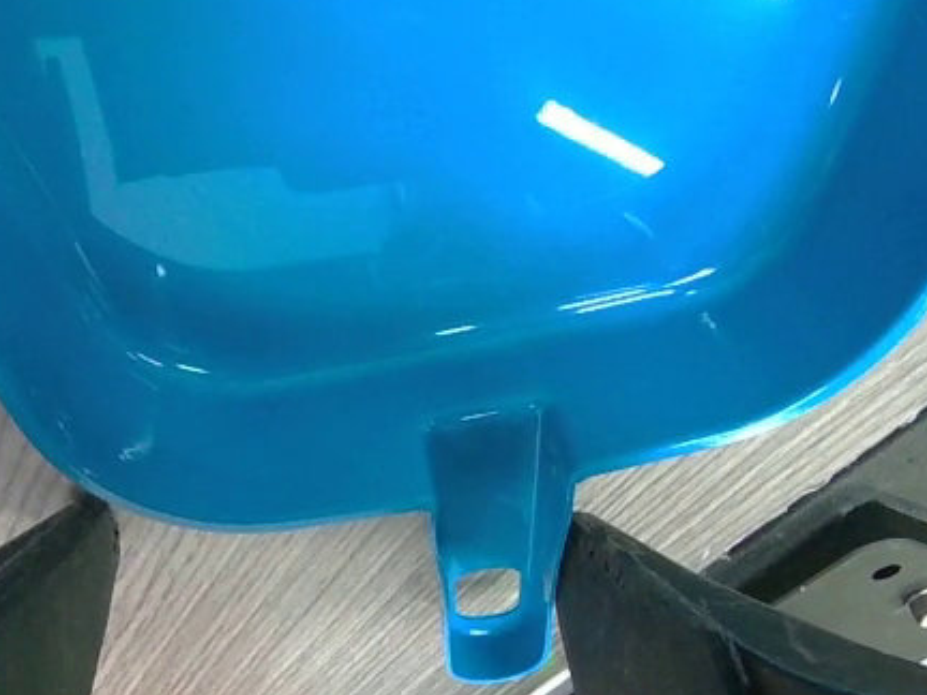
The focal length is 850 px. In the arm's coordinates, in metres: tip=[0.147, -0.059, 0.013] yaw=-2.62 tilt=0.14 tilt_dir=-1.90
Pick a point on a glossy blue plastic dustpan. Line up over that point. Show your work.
Glossy blue plastic dustpan: pixel (310, 209)
Going straight down, the gripper lands at: (330, 502)
Error right in the picture ≈ -0.002 m
Error up in the picture ≈ 0.062 m
Picture right, in the arm's axes = (cos(yaw), sin(yaw)) = (cos(-2.62), sin(-2.62)) = (-0.867, -0.498)
Picture up, in the arm's axes = (-sin(yaw), cos(yaw)) = (0.498, -0.867)
Move = error right × picture right + error up × picture up = -0.002 × (-0.867, -0.498) + 0.062 × (0.498, -0.867) = (0.033, -0.053) m
Goal = tip + move = (0.147, -0.059) + (0.033, -0.053) = (0.180, -0.112) m
Length of the move = √(0.033² + (-0.053)²) = 0.062 m
Lined up to begin with (within 0.02 m)? 0.062 ≥ 0.02, so no
